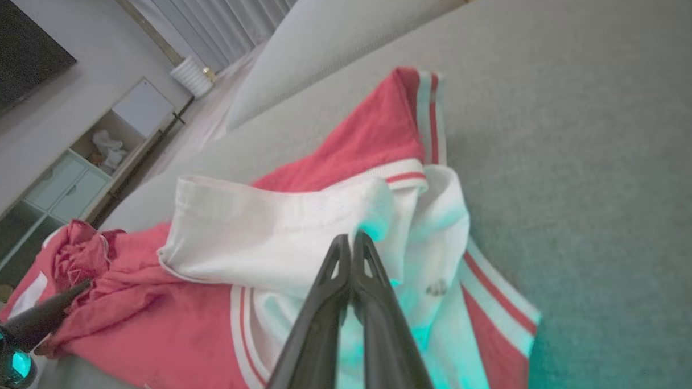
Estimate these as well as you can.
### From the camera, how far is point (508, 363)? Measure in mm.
85 millimetres

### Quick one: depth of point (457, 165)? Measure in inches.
6 inches

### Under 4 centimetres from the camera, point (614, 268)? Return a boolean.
false

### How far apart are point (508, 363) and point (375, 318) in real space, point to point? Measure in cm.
5 centimetres

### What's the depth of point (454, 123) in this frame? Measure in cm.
17 centimetres

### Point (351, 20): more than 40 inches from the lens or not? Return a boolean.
false

